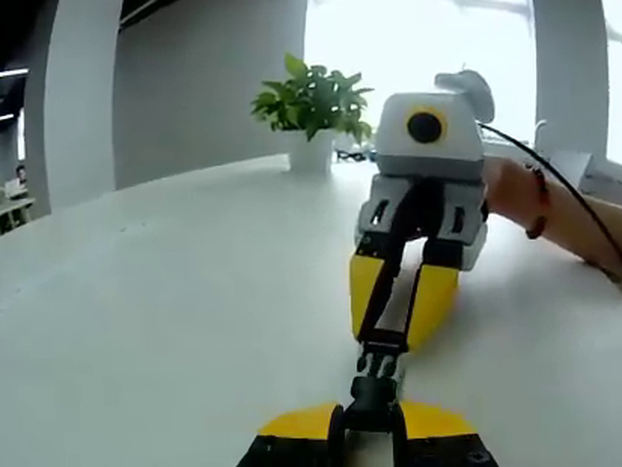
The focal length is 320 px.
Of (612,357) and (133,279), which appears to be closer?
(612,357)

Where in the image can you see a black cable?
(618, 249)

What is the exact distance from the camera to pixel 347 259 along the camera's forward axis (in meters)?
0.295

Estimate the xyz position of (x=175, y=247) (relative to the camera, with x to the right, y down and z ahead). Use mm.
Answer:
(-158, 14, 349)

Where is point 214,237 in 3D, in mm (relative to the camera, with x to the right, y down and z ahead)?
(-118, 3, 378)

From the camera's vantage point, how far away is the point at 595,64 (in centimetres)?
139.0

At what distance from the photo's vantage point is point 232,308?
8.63 inches

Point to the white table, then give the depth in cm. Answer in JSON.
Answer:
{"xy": [89, 329], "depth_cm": 19.0}

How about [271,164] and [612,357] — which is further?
[271,164]

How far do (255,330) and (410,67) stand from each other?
2389 mm

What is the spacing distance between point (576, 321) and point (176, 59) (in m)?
3.355

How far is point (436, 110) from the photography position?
164mm

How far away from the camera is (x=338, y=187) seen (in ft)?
2.208

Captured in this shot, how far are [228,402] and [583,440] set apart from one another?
16.9 cm

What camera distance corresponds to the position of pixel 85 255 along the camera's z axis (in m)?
0.341

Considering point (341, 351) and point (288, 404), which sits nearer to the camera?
point (288, 404)

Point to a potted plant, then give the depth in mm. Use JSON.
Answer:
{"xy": [312, 107], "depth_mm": 851}

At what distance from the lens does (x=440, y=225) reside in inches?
7.64

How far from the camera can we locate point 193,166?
112.52 inches

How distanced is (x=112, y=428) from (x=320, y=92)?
91.4cm
